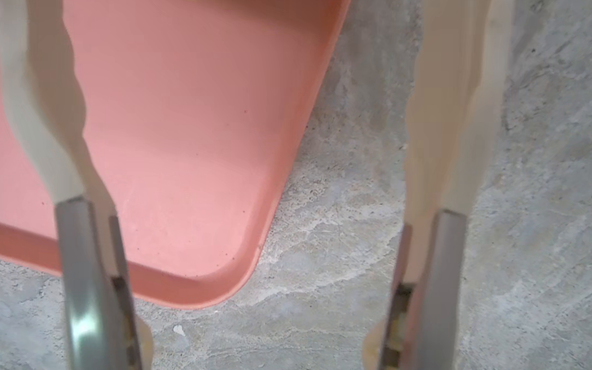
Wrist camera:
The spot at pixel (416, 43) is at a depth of 0.16 m.
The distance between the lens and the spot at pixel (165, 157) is 0.16 m.
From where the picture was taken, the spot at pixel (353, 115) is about 0.17 m away.
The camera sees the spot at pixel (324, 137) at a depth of 0.17 m.
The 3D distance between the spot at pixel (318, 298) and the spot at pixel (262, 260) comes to 0.04 m.
